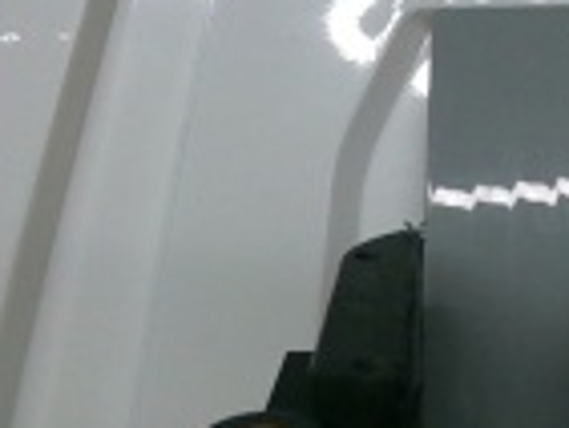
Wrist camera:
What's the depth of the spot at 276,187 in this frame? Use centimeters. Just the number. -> 16.6
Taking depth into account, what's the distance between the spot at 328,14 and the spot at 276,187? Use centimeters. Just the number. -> 4.0
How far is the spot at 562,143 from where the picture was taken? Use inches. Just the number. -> 5.3
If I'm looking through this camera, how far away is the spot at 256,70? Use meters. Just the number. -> 0.179
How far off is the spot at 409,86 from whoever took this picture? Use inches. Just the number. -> 6.6
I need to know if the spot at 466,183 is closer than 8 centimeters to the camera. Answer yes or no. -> no
